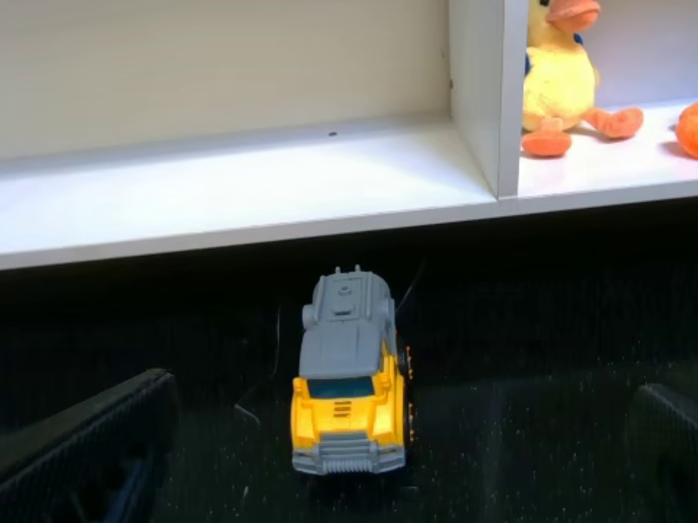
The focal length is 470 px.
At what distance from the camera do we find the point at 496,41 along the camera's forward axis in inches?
9.98

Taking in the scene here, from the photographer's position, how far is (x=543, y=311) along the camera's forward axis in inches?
13.20

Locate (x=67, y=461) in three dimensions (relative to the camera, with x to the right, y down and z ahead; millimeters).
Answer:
(-41, 29, 70)

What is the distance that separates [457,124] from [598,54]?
134 millimetres

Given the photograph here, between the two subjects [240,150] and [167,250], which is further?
[240,150]

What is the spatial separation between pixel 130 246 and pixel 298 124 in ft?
0.701

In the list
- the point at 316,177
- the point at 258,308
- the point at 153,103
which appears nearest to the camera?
the point at 316,177

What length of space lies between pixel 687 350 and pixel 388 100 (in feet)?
1.035

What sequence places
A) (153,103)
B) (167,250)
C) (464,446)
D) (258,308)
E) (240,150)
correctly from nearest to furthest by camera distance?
1. (464,446)
2. (167,250)
3. (258,308)
4. (240,150)
5. (153,103)

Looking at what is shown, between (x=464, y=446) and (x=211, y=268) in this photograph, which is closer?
(x=464, y=446)

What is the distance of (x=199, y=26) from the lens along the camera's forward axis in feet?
1.338

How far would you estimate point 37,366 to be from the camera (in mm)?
363

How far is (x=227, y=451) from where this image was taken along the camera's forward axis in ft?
0.904

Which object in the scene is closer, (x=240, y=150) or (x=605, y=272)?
(x=605, y=272)

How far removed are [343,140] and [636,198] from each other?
232 mm

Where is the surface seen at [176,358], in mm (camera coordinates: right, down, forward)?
(-124, 70, 349)

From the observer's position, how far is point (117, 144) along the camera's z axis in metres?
0.476

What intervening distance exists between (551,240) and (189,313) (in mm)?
317

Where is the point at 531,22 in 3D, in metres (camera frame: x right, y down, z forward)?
(0.131, -0.172, 0.329)

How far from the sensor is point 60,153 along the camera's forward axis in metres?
0.483

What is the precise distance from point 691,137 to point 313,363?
28.0 cm

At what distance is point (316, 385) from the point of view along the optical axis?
23.1 cm

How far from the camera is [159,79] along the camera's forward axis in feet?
1.431
